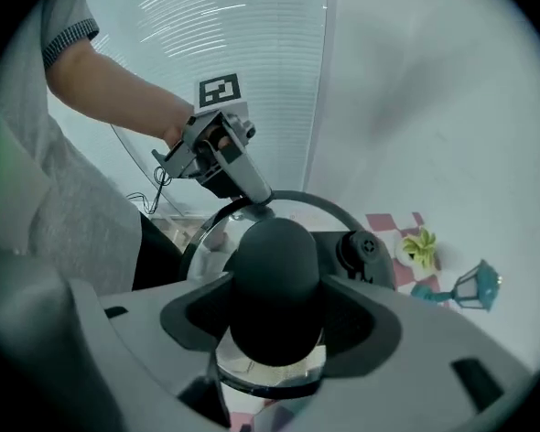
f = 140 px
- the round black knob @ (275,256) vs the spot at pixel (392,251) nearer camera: The round black knob @ (275,256)
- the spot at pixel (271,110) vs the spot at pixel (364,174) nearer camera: The spot at pixel (271,110)
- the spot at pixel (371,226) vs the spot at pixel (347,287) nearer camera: The spot at pixel (347,287)
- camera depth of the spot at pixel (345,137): 20.4 in
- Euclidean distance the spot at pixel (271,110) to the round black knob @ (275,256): 22.8 in
